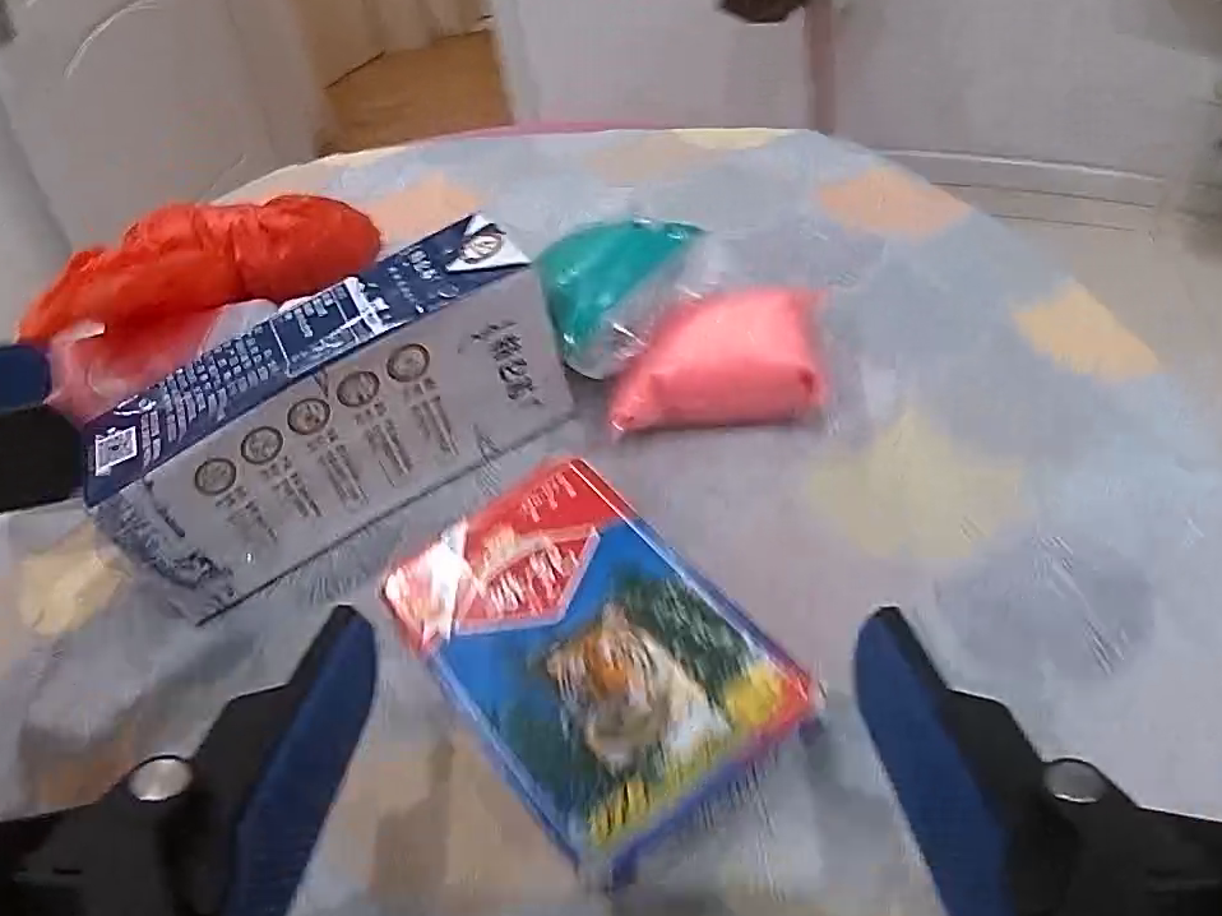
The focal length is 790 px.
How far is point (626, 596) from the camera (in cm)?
16.4
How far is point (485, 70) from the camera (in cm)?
246.5
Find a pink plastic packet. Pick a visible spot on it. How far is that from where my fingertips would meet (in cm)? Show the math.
Where the fingertips would meet: at (629, 644), depth ≈ 12.9 cm
Pink plastic packet: at (726, 361), depth ≈ 20.4 cm
Ahead = object depth - fingertip depth = 20.4 - 12.9 = 7.5 cm
Right of the fingertips ≈ 2.6 cm
Down from the fingertips ≈ -5.4 cm
Distance = √(ahead² + right² + down²) = √(7.5² + 2.6² + (-5.4)²) = 9.6 cm
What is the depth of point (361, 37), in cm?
278.1
